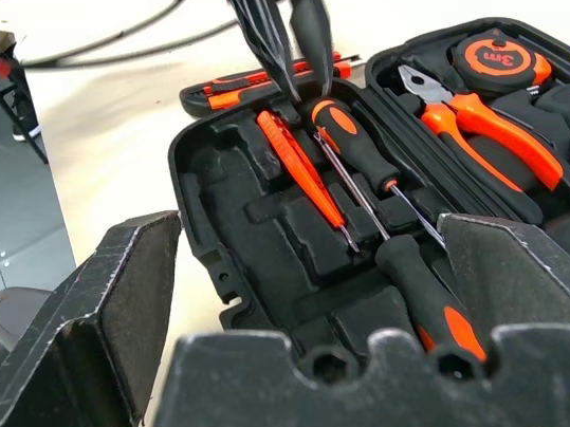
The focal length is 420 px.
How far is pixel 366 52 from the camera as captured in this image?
0.35 meters

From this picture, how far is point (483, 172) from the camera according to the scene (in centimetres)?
23.1

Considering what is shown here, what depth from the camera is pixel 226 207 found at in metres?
0.26

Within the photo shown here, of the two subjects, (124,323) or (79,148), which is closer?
(124,323)

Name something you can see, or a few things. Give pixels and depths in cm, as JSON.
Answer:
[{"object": "tape measure", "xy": [499, 58], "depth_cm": 28.9}]

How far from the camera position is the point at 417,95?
0.28 metres

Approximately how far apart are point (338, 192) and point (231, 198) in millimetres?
69

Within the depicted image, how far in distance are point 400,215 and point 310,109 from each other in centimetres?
10.8

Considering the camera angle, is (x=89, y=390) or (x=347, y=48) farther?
(x=347, y=48)

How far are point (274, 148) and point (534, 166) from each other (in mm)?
153

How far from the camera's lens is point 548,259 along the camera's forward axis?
66 millimetres

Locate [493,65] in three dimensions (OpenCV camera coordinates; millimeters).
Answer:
(143, -102, 286)

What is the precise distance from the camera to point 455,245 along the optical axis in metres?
0.10

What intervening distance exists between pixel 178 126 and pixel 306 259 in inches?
6.42

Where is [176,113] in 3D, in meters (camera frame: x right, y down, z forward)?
(-0.086, -0.080, 0.332)

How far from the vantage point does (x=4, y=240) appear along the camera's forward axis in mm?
1222

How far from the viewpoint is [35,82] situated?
37.9cm
